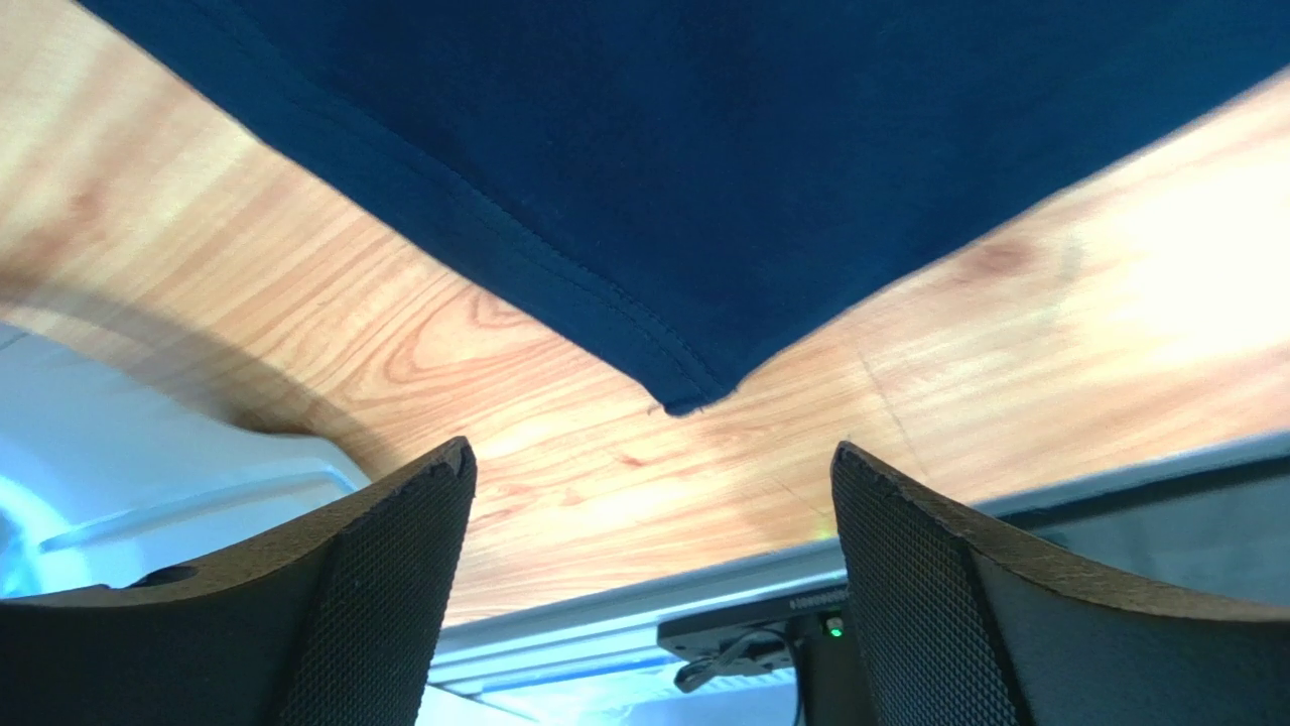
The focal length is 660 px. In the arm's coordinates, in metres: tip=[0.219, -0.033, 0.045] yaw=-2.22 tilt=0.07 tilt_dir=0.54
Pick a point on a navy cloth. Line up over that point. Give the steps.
Navy cloth: pixel (682, 167)
Where the gripper would land: (663, 323)
Gap right in the picture ~ 0.004 m
Gap up in the picture ~ 0.048 m
Picture right, in the arm's axes = (cos(yaw), sin(yaw)) = (cos(-2.22), sin(-2.22)) = (-0.605, -0.797)
Picture up, in the arm's axes = (-sin(yaw), cos(yaw)) = (0.797, -0.605)
Move = gap right * picture right + gap up * picture up = 0.004 * (-0.605, -0.797) + 0.048 * (0.797, -0.605) = (0.036, -0.032) m
New position = tip + move = (0.219, -0.033) + (0.036, -0.032) = (0.255, -0.065) m
Distance to move = sqrt(0.036**2 + (-0.032)**2) = 0.048 m
Lined up to begin with (within 0.02 m)? 0.048 >= 0.02, so no
